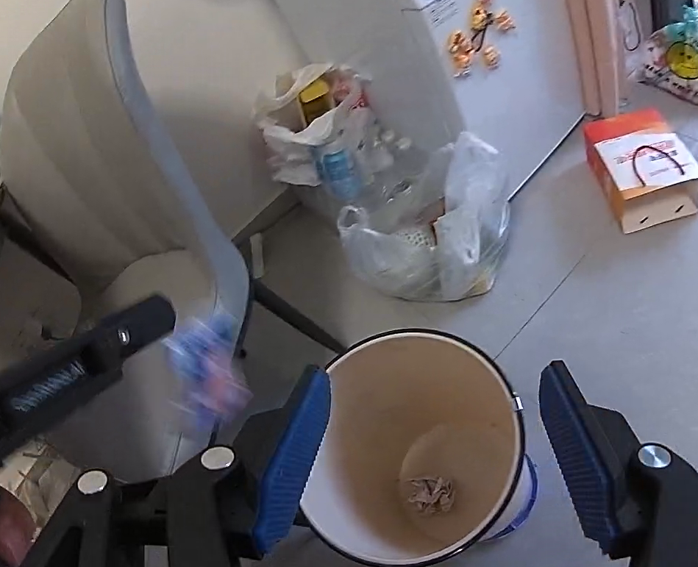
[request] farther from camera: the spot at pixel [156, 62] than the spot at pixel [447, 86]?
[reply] yes
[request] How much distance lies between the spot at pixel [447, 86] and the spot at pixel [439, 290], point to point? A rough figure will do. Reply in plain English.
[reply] approx 16 in
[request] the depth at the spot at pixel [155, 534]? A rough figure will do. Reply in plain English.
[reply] I'd say 3 in.
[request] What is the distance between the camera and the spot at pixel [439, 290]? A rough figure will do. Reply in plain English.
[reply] The depth is 36 in.
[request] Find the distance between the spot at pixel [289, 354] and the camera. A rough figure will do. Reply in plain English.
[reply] Looks like 42 in.
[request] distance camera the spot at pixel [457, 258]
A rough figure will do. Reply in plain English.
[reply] About 31 in.
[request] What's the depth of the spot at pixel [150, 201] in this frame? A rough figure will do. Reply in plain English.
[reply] Maybe 26 in.
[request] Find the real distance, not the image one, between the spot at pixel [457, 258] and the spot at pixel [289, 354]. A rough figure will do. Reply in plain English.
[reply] That's roughly 19 in.
